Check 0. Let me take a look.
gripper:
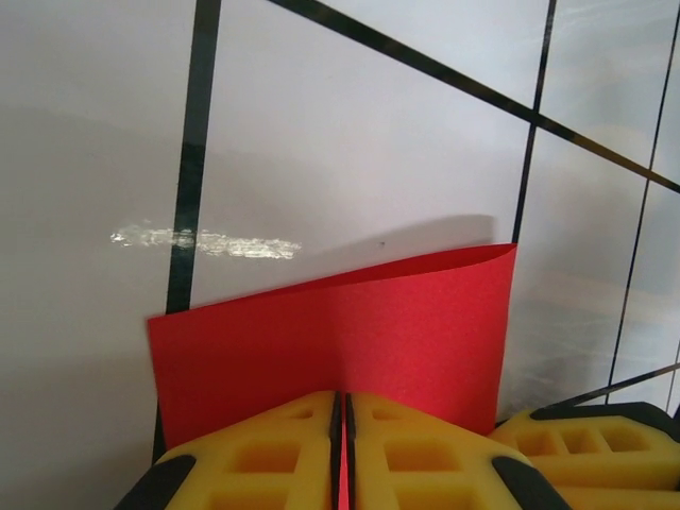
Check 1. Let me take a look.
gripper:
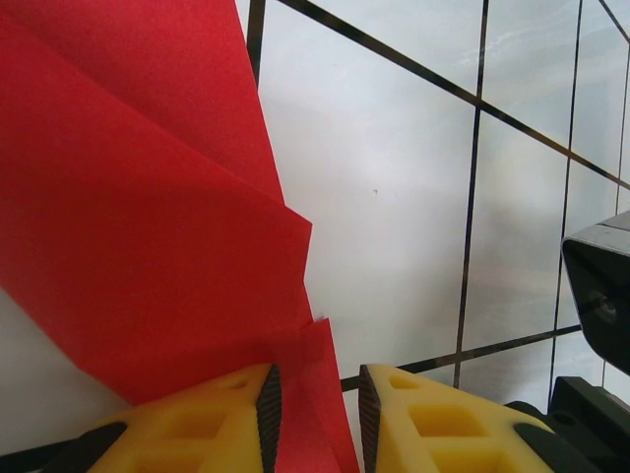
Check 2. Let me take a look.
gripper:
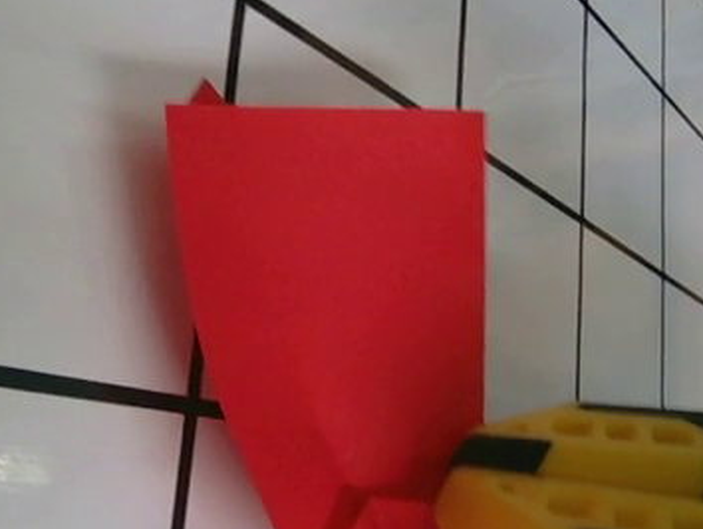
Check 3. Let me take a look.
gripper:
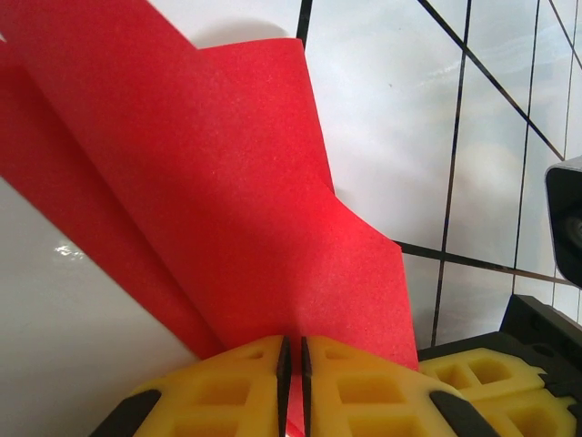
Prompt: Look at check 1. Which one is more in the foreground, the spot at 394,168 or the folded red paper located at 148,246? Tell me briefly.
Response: The nearer one is the folded red paper located at 148,246.

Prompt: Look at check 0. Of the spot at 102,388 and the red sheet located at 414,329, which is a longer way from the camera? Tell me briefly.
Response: Looks like the red sheet located at 414,329.

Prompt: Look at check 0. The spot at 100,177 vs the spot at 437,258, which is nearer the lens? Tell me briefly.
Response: The spot at 100,177, it seems.

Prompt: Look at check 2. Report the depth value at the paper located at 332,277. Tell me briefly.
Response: Maybe 181 millimetres.

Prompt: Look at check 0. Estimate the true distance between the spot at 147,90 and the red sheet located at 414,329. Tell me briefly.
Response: I'd say 76 millimetres.

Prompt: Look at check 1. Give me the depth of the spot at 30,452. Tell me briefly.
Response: 66 millimetres, roughly.

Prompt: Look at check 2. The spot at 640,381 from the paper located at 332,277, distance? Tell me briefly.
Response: 248 millimetres

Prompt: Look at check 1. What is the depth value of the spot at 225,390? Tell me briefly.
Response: Approximately 75 millimetres.

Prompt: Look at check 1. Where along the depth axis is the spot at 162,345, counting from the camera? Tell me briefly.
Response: It's 76 millimetres away.

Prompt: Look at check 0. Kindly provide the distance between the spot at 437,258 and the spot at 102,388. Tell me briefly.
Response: Roughly 78 millimetres in a straight line.

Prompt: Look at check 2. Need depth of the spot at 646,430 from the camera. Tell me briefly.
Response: Maybe 206 millimetres.

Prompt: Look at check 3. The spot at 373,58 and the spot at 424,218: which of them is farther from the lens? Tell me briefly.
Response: I think the spot at 424,218.

